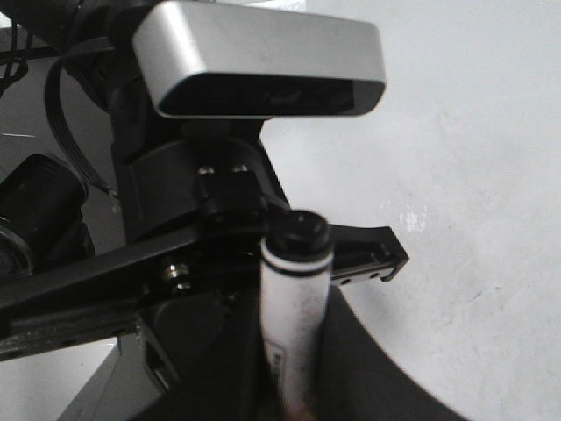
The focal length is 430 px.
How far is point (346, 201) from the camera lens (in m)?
0.357

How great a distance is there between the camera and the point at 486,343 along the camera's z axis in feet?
0.798

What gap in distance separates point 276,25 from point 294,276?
75mm

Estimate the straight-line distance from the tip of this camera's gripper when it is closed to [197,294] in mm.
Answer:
29

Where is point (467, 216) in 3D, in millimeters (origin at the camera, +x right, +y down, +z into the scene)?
(120, 10, 281)

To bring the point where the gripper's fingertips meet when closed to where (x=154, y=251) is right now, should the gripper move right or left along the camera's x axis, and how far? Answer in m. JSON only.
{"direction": "left", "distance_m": 0.039}

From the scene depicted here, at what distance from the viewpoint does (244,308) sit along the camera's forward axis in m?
0.099

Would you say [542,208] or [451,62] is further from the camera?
[451,62]

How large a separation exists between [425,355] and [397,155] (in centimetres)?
15.2

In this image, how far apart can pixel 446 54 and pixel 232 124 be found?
25.7 cm

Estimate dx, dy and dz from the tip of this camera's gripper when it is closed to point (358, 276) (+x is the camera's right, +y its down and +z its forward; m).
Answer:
(0.032, 0.001, 0.068)

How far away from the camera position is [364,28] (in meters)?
0.137

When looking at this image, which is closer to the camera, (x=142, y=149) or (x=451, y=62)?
(x=142, y=149)

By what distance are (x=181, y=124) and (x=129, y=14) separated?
41mm

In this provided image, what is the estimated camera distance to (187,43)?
0.363 ft

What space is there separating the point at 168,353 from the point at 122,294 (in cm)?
2.4

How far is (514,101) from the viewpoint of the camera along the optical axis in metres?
0.292

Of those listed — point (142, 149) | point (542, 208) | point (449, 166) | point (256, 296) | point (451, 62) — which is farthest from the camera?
point (451, 62)

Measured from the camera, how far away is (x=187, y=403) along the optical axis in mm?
66

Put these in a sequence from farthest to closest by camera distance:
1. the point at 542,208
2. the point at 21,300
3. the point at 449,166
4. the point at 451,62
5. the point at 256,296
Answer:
the point at 451,62 → the point at 449,166 → the point at 542,208 → the point at 21,300 → the point at 256,296

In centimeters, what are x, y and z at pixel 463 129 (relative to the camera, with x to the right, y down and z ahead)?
(12.9, -5.2, 31.0)

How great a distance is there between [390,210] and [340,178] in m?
0.063

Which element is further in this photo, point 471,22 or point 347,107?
point 471,22

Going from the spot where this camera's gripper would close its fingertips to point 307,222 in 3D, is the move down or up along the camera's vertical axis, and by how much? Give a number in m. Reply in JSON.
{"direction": "up", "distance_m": 0.028}

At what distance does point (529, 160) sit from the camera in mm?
269

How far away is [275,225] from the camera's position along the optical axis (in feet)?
0.285

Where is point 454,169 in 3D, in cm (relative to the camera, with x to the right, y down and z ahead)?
(11.9, -2.2, 30.1)
